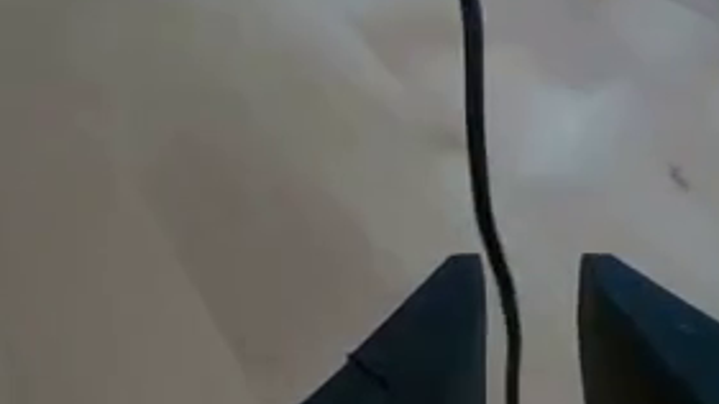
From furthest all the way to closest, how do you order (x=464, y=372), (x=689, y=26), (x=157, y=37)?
(x=689, y=26), (x=157, y=37), (x=464, y=372)

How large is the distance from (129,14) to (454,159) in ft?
0.38

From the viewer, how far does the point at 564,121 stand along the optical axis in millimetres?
254

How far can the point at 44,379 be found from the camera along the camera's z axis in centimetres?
18.3

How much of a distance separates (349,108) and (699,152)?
109 mm

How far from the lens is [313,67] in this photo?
261 mm

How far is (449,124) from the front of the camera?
24.8 cm

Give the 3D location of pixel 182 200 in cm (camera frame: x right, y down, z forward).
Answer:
(-4.4, -0.1, 21.9)

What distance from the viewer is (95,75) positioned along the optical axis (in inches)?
9.84

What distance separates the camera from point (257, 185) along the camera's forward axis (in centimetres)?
22.6

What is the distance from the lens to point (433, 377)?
7.1cm

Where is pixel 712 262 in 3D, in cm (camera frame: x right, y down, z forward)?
(9.6, 1.6, 21.9)

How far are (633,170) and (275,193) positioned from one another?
0.345 feet

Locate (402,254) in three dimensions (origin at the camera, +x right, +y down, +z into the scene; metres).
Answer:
(0.012, 0.013, 0.213)

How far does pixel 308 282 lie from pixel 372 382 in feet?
0.44

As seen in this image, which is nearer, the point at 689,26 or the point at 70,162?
the point at 70,162

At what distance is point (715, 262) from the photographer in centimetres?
22.0

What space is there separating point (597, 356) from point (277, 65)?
0.19 meters

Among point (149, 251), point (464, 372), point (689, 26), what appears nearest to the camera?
point (464, 372)

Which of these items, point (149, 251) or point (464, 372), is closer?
point (464, 372)

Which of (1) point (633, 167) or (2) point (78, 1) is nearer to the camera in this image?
(1) point (633, 167)

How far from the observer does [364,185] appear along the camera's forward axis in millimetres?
229

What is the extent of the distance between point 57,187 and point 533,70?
0.15 m
